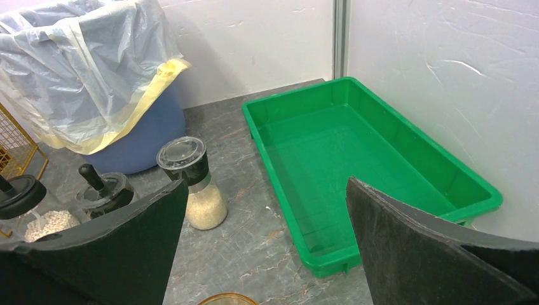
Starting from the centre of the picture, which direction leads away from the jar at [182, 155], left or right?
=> Right.
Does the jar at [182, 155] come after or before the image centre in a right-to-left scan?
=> After.
